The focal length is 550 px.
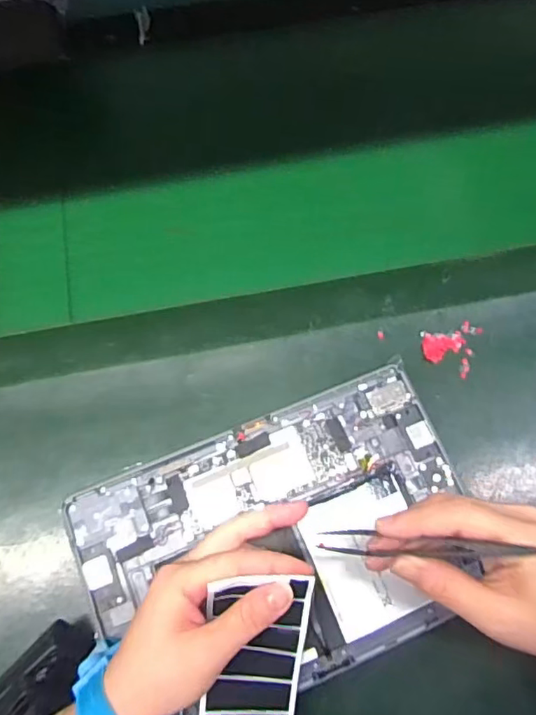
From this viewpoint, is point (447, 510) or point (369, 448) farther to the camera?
point (369, 448)

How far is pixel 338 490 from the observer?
381 millimetres

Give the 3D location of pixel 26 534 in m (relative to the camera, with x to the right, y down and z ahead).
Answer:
(-0.172, 0.125, 0.393)

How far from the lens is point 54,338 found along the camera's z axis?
0.444 metres

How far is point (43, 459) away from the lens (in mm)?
407

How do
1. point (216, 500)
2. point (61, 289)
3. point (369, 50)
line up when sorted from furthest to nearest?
point (369, 50), point (61, 289), point (216, 500)

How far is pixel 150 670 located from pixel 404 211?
39.1 centimetres

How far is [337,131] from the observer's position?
646 mm

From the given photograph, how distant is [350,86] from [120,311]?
385 mm

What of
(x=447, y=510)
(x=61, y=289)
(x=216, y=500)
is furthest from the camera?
(x=61, y=289)

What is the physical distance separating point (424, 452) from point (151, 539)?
0.195 m

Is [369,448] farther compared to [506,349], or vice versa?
[506,349]

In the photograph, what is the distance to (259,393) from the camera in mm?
423

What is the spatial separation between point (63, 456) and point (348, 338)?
0.233 m

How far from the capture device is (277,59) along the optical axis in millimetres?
608

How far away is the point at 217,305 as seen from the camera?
44.2 centimetres

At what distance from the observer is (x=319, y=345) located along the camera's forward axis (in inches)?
17.11

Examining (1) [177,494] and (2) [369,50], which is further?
(2) [369,50]

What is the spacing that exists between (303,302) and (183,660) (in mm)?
267

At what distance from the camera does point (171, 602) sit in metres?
0.287

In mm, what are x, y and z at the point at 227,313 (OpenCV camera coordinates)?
(-32, -35, 439)

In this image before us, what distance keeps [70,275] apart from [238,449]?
0.211m

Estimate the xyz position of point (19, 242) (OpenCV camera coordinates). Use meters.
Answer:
(-0.212, -0.098, 0.474)
